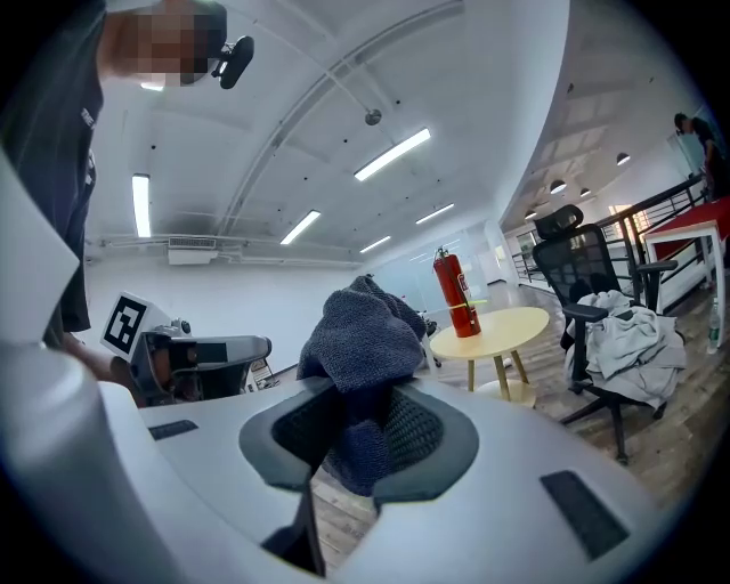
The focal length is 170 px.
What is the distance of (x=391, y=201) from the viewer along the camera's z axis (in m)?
4.90

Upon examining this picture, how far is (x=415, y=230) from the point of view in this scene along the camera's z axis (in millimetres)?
6020

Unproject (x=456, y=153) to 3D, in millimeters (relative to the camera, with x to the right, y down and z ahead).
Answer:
(2306, -3331, 3240)

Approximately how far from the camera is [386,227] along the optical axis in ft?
20.95

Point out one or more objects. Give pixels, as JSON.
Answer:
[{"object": "dark blue cloth", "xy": [363, 332]}]

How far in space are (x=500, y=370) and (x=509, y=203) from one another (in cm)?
433.5

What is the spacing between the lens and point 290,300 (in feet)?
15.29

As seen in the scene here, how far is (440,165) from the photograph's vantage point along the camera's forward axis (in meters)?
3.68

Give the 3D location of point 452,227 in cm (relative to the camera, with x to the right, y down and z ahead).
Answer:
(307.7, -213.3, 532.1)

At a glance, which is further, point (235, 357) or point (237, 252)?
point (237, 252)

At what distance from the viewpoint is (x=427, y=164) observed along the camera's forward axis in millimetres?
3580

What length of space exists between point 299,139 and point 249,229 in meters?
2.61

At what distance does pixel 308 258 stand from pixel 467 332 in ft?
16.29

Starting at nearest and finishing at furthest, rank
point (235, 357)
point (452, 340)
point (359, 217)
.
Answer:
1. point (235, 357)
2. point (452, 340)
3. point (359, 217)

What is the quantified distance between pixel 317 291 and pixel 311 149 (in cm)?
400.3

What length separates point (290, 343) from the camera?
427.7 centimetres

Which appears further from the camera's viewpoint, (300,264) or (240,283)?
(300,264)

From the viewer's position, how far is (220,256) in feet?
9.97
